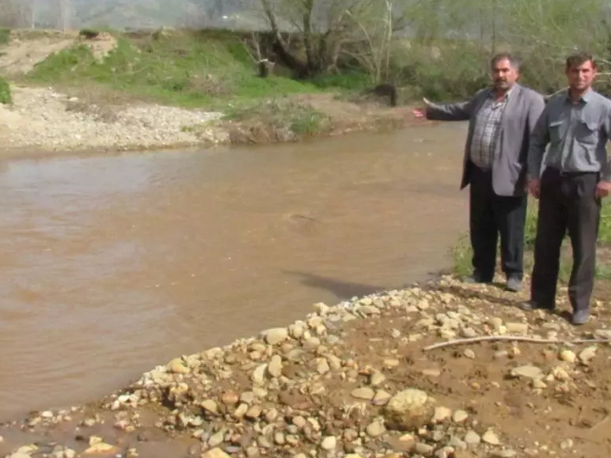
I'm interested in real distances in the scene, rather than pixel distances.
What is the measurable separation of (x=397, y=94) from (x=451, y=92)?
2854 millimetres

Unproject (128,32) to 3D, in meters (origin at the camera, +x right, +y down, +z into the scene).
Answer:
(-5.88, -6.54, 28.22)

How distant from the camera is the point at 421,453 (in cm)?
424

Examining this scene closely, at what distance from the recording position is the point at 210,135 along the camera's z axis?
751 inches

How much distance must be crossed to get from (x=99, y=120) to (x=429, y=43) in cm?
1380

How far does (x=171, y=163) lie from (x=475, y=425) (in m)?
12.5

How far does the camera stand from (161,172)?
1517 centimetres

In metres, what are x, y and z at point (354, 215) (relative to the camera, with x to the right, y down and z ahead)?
(0.64, -0.18, 11.40)

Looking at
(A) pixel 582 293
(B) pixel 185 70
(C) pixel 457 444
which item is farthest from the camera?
(B) pixel 185 70

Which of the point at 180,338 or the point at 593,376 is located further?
the point at 180,338

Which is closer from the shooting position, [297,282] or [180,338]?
[180,338]

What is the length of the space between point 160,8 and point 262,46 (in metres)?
28.3

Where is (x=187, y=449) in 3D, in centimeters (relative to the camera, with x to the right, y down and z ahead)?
(-61, 115, 454)

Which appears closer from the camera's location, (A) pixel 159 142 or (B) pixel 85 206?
(B) pixel 85 206

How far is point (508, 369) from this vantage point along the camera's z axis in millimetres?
4956

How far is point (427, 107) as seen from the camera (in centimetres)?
666

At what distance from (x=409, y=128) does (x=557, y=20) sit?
5.29 metres

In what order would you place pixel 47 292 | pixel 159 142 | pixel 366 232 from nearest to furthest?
1. pixel 47 292
2. pixel 366 232
3. pixel 159 142

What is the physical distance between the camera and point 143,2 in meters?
59.0

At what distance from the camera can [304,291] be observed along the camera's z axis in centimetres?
772

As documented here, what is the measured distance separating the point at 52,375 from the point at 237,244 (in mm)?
3976

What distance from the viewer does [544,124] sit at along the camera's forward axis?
18.7 feet

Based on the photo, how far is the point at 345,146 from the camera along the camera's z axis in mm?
19253
